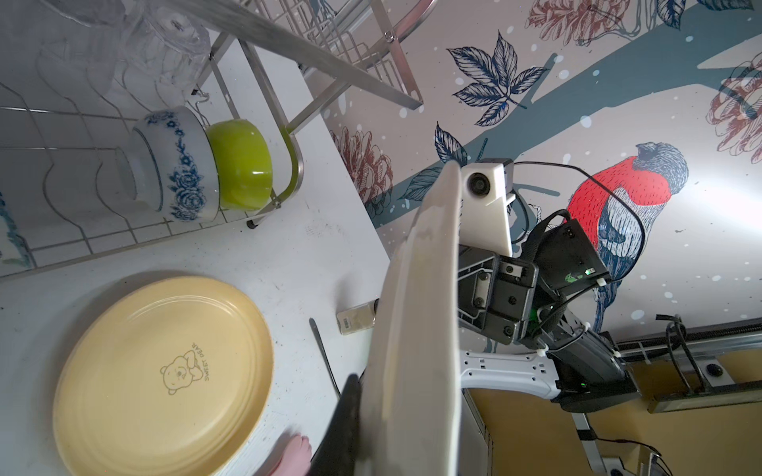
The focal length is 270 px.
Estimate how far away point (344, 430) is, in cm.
6.9
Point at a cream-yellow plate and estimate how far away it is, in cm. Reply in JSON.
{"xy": [162, 392], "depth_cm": 28.3}
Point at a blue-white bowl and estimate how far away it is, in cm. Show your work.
Pixel: (165, 161)
Edge pixels: (122, 181), (213, 158)
Size in pixels = √((213 - 122)² + (181 - 158)²) = 94 px
True size ≈ 8.7 cm
Distance from the camera = focal length · true size / size in pixels = 270 · 8.7 / 94 = 25.0 cm
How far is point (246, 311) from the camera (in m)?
0.368
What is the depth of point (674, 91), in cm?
49.9
